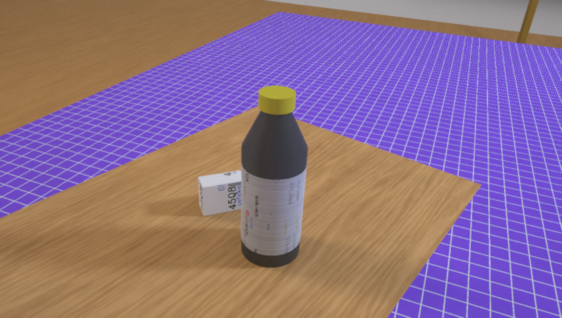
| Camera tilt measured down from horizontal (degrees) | 30 |
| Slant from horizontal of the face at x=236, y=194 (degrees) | 90 |
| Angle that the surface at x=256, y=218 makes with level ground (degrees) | 90 |
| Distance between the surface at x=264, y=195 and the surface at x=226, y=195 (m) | 0.108 |
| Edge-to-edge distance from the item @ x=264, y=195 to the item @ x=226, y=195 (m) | 0.040 |
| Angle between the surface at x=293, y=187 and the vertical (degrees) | 0 |
